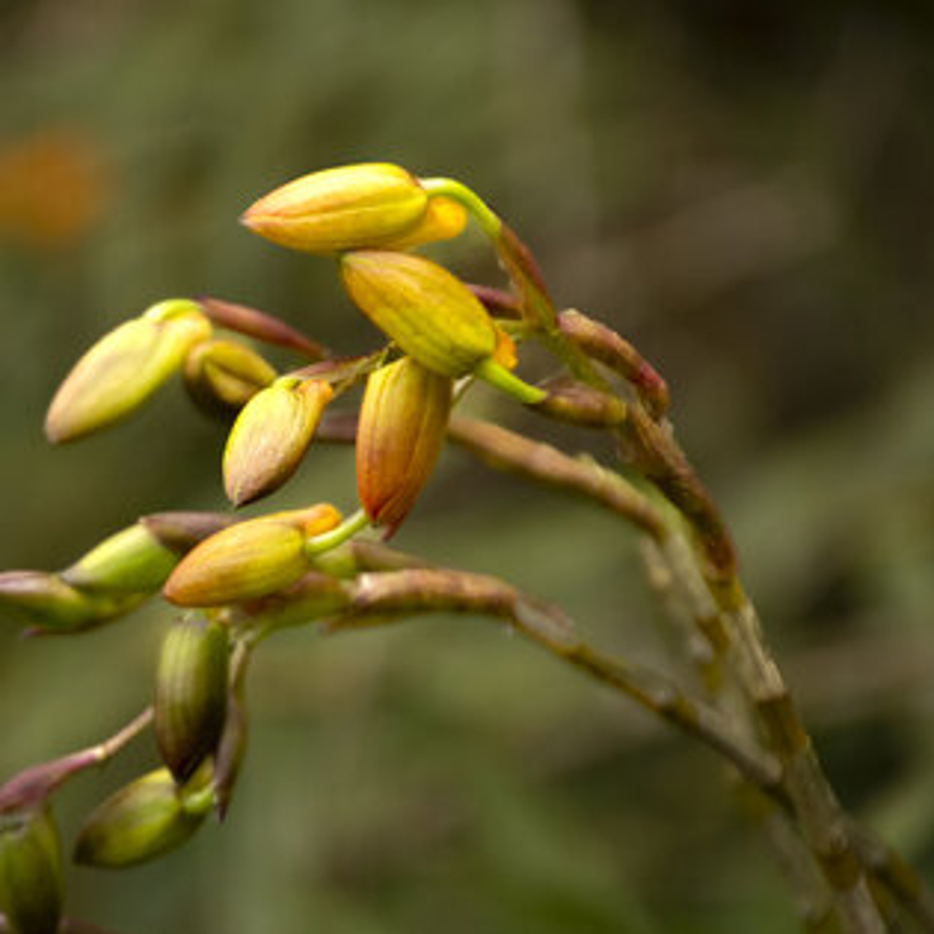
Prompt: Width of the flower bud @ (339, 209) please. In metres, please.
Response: 0.008 m

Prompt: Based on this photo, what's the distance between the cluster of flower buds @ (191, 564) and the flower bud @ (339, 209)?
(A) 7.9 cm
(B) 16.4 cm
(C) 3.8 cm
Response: C

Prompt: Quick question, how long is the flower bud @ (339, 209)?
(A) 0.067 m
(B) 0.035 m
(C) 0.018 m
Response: C

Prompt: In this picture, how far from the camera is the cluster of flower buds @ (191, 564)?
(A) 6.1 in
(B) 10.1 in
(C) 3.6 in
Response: B

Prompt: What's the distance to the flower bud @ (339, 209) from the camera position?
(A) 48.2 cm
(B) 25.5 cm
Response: B

